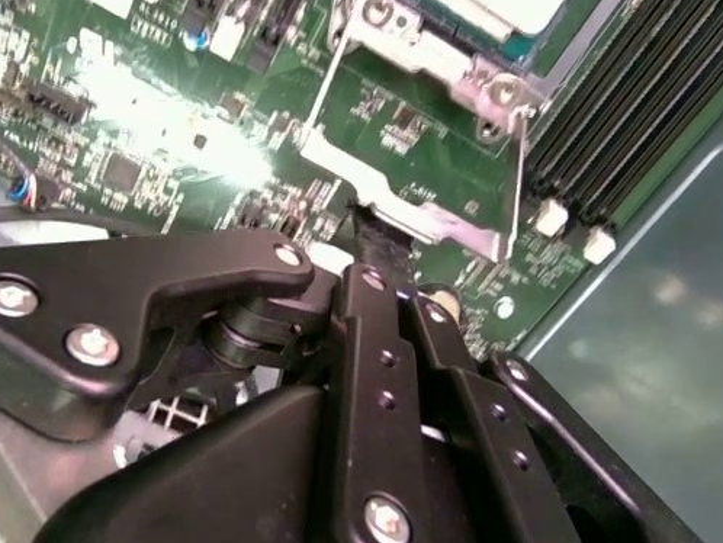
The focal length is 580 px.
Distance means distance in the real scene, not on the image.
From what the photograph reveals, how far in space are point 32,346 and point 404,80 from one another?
14.8 centimetres

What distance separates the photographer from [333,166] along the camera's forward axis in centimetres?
18.8

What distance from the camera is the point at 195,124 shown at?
0.19 meters

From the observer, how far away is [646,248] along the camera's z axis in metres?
0.20

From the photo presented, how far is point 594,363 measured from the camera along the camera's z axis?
7.91 inches

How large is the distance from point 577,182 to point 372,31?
0.09m

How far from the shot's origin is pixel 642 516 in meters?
0.09

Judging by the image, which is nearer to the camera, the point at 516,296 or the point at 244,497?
the point at 244,497

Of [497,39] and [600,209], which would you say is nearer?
[497,39]

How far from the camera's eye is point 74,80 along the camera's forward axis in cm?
17.8

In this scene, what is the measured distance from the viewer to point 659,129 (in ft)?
0.63

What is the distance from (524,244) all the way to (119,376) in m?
0.17

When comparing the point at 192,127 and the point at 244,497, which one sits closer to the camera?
the point at 244,497

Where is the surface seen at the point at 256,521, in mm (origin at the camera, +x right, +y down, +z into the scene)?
(-12, 28, 62)

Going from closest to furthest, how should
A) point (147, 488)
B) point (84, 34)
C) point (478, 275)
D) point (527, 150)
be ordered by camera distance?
point (147, 488)
point (84, 34)
point (527, 150)
point (478, 275)

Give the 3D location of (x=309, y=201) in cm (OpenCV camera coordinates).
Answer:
(-1.8, -2.5, 20.1)

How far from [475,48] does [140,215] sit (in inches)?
4.90

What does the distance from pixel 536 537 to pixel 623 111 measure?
157 mm

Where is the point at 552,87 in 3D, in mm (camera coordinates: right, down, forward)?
(59, -57, 185)

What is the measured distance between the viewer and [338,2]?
0.17 metres

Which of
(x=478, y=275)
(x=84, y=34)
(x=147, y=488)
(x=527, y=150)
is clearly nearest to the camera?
(x=147, y=488)

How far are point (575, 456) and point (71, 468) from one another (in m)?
0.08

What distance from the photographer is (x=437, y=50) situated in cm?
17.5
